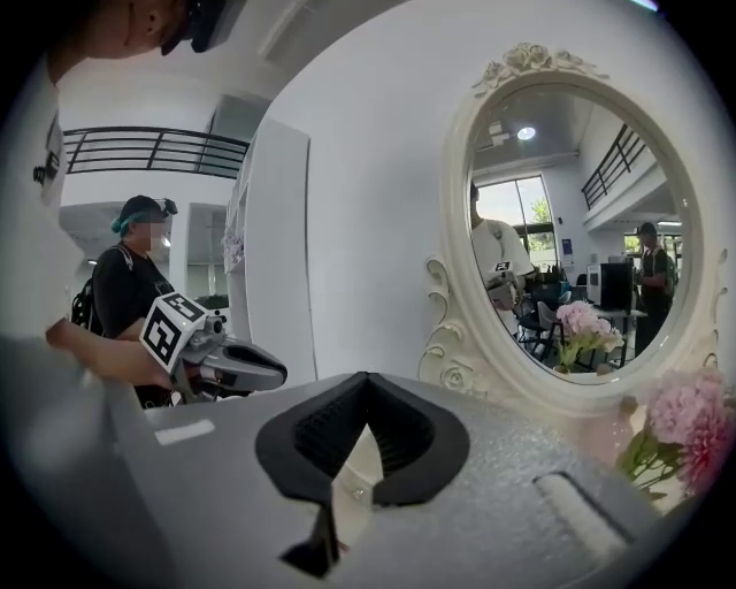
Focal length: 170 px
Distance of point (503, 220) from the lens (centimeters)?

roughly 25.1 cm

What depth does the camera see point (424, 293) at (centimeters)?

roughly 37.9 cm

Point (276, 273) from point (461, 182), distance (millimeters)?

roughly 651 mm

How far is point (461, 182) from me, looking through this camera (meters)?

roughly 0.261 m

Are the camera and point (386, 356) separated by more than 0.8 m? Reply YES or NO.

NO

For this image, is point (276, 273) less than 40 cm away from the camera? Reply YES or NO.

NO

